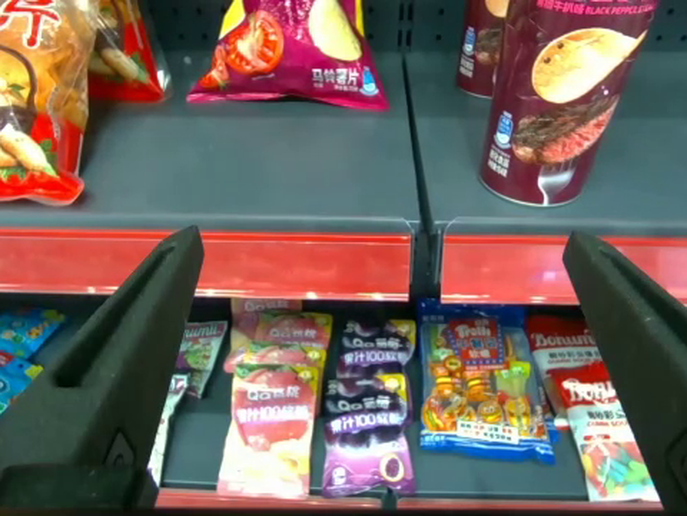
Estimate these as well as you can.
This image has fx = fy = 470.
Question: camera to the spot at (196, 489) distance pls
Report lengths in millimetres.
Answer: about 532 mm

Question: Say which is nearer to the lens: the spot at (578, 486) or the spot at (573, 72).
Answer: the spot at (573, 72)

Question: the depth at the spot at (651, 75)? Report lengths in millimetres.
Answer: about 417 mm

